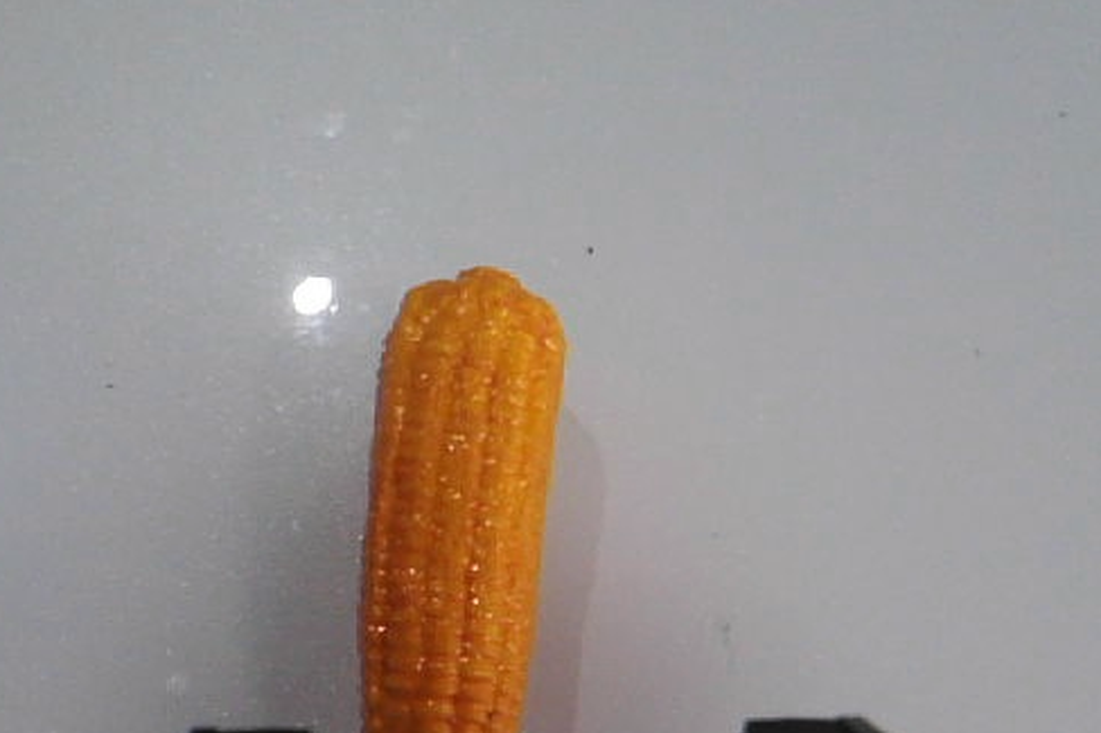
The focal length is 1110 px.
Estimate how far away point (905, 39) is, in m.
0.339
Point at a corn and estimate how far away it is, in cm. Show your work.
Pixel: (472, 373)
Edge pixels: (366, 545), (536, 564)
Span in pixels = √((536 - 366)² + (564 - 545)²) = 171 px
Real span ≈ 4.0 cm
Distance from the camera = focal length · real span / span in pixels = 1110 · 4.0 / 171 = 26.0 cm
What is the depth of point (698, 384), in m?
0.304
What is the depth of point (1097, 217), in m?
0.316
